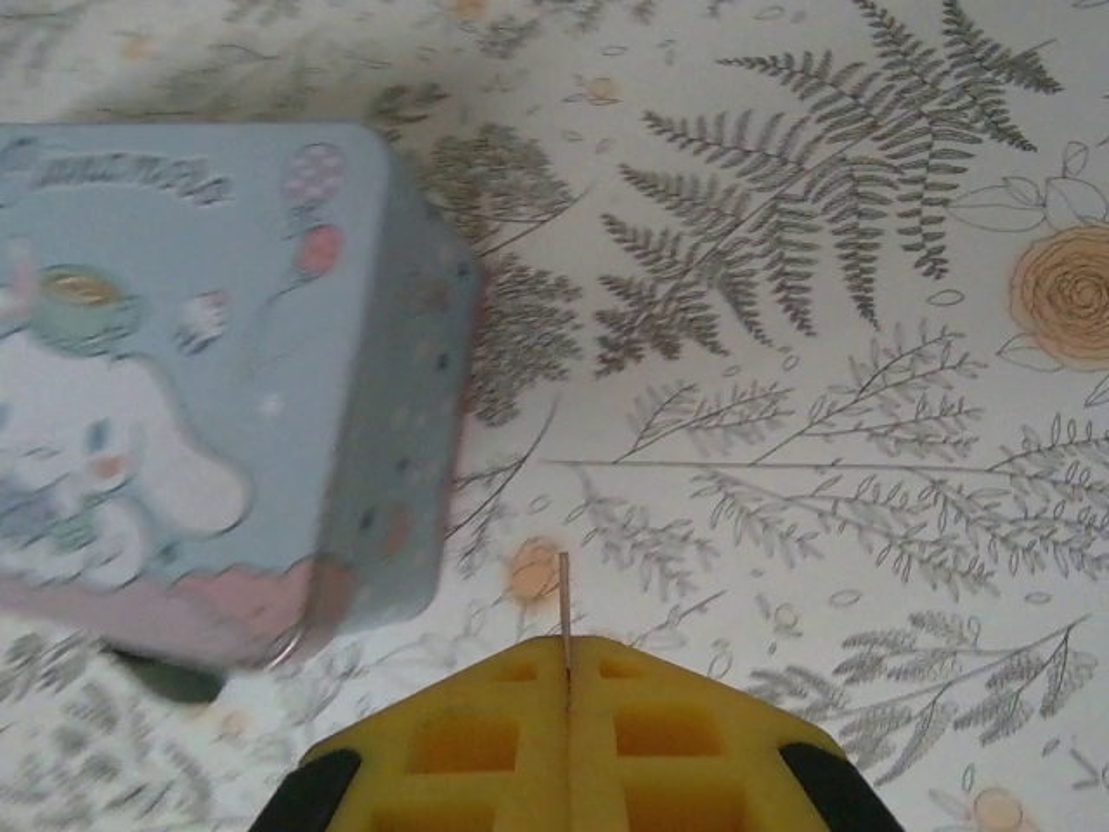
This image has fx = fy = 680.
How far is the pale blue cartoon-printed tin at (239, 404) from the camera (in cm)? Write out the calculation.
True span ≈ 12.9 cm
Endpoints: (239, 127), (239, 666)
Apparent span = 666 − 127 = 539 px
Depth = focal length × true span / apparent span = 680 × 12.9 / 539 = 16.3 cm
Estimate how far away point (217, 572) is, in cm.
15.1
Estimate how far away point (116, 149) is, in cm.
17.7
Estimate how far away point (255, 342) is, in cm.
15.8
